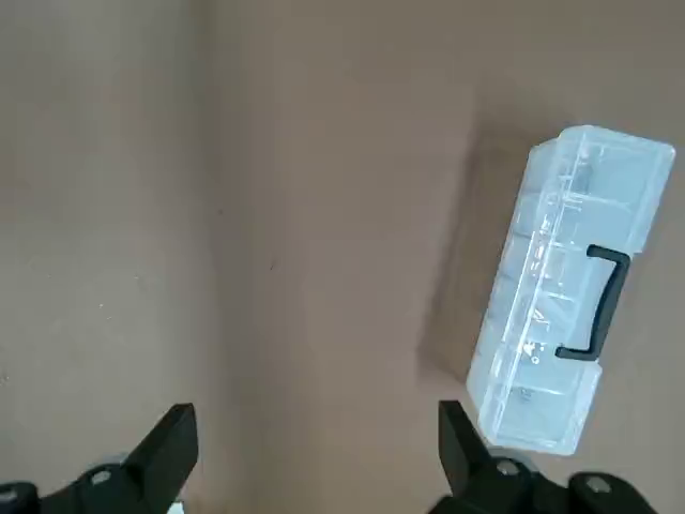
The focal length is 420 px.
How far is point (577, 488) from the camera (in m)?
0.09
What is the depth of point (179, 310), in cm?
58.8
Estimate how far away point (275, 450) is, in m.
0.61
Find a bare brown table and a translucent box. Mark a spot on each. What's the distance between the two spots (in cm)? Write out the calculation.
Bare brown table: at (269, 214), depth ≈ 56.1 cm
Translucent box: at (566, 290), depth ≈ 46.0 cm
Gap across the image ≈ 36.2 cm
Depth gap = 56.1 - 46.0 = 10.1 cm
Straight-line distance = sqrt(gap across the image^2 + depth gap^2) = sqrt(36.2^2 + 10.1^2) = 37.6 cm
